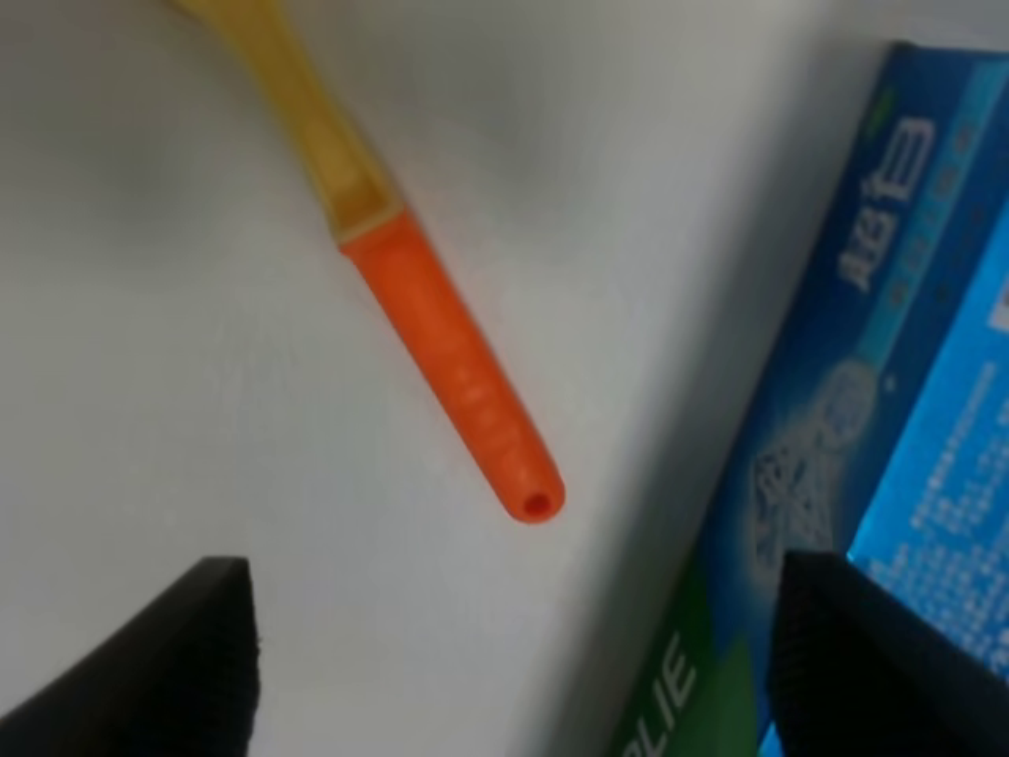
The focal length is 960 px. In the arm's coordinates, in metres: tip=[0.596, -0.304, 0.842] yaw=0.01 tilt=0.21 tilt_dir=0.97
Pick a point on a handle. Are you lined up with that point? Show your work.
Handle: at (459, 380)
Spot straight below the gripper: (459, 436)
Offset right in the image ≈ -0.001 m
Offset up in the image ≈ 0.012 m
Image right, in the arm's axes = (cos(yaw), sin(yaw)) = (cos(0.01), sin(0.01)) = (1.000, 0.010)
Image up, in the arm's axes = (-sin(yaw), cos(yaw)) = (-0.010, 1.000)
Move = offset right · image right + offset up · image up = -0.001 · (1.000, 0.010) + 0.012 · (-0.010, 1.000) = (-0.001, 0.012) m
Goal = tip + move = (0.596, -0.304) + (-0.001, 0.012) = (0.595, -0.292) m
Length of the move = √((-0.001)² + 0.012²) = 0.012 m
Lined up (within 0.02 m)? 0.012 < 0.02, so yes
